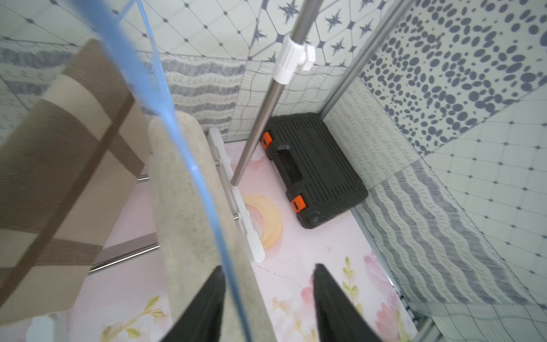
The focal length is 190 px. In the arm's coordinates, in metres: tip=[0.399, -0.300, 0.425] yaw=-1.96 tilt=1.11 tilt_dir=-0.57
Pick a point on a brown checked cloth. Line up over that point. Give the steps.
Brown checked cloth: at (59, 166)
Spot straight below the gripper: (205, 300)
Offset right in the image ~ -0.194 m
Offset up in the image ~ 0.107 m
Image right, in the arm's axes = (cos(yaw), sin(yaw)) = (cos(-1.96), sin(-1.96)) = (-0.379, -0.925)
Image up, in the arm's axes = (-sin(yaw), cos(yaw)) = (0.925, -0.379)
Move = offset right * image right + offset up * image up = -0.194 * (-0.379, -0.925) + 0.107 * (0.925, -0.379) = (0.173, 0.139) m
Goal = tip + move = (0.399, -0.300) + (0.173, 0.139) = (0.572, -0.161) m
Distance to move = sqrt(0.173**2 + 0.139**2) = 0.222 m
Lined up to begin with (within 0.02 m)? 0.222 >= 0.02, so no
